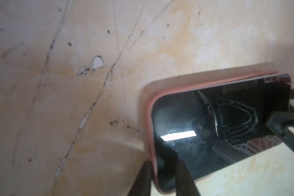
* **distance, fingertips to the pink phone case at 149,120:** 3.6cm
